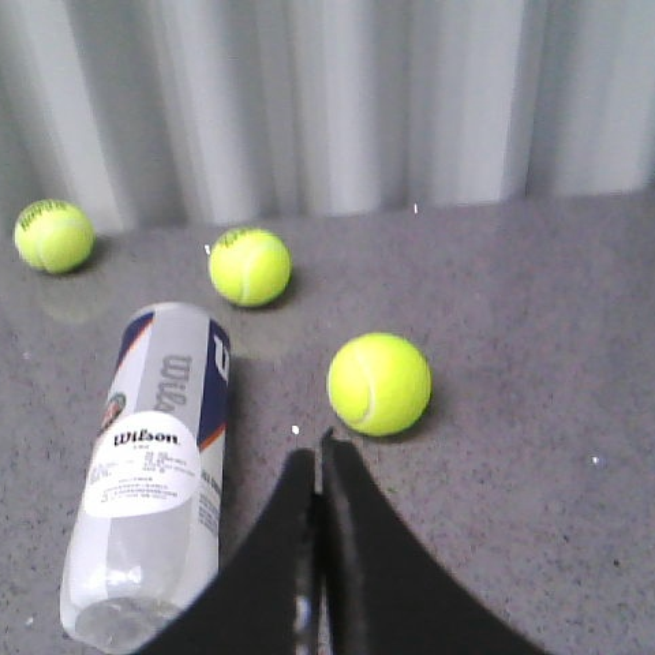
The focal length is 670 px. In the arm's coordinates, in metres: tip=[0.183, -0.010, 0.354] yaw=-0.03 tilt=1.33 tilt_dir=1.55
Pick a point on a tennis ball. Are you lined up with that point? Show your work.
Tennis ball: pixel (377, 374)
Where the gripper would land if lowered straight down: below the picture
Error right in the picture ≈ 0.024 m
Error up in the picture ≈ 0.242 m
Picture right, in the arm's axes = (cos(yaw), sin(yaw)) = (cos(-0.03), sin(-0.03)) = (1.000, -0.030)
Picture up, in the arm's axes = (-sin(yaw), cos(yaw)) = (0.030, 1.000)
Move = error right × picture right + error up × picture up = 0.024 × (1.000, -0.030) + 0.242 × (0.030, 1.000) = (0.031, 0.241) m
Goal = tip + move = (0.183, -0.010) + (0.031, 0.241) = (0.214, 0.231) m
Length of the move = √(0.031² + 0.241²) = 0.243 m
Lined up (within 0.02 m)? 0.243 ≥ 0.02, so no
